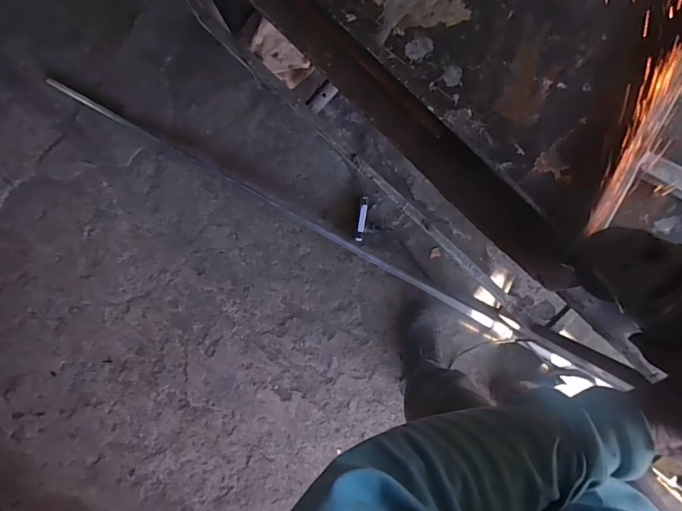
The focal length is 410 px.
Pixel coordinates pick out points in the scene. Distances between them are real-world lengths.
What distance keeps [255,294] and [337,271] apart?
0.259m

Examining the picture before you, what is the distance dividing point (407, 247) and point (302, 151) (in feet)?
1.384

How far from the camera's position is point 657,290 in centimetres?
31.8

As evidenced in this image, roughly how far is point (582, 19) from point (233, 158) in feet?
3.136

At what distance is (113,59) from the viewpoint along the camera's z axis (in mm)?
1174

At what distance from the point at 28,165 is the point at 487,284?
1.324 meters

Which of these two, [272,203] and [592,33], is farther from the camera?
[272,203]

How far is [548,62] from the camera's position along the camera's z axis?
0.431m

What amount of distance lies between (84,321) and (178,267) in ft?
1.135

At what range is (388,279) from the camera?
1227mm

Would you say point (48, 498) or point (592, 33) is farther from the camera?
point (48, 498)

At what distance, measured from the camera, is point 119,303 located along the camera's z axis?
1.249 meters

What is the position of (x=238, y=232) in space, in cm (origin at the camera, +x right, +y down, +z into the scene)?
(-30.9, -6.9, 123.1)

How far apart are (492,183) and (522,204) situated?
0.038 meters

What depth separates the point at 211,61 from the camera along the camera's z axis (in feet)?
3.854

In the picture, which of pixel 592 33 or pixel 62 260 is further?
pixel 62 260

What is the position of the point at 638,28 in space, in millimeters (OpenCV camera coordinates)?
(298, -227, 410)

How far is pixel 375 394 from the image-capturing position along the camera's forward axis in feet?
4.074

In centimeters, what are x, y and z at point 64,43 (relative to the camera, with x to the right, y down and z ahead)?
(-79.4, -60.9, 117.6)

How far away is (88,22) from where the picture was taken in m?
1.173

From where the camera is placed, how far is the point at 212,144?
1194 millimetres
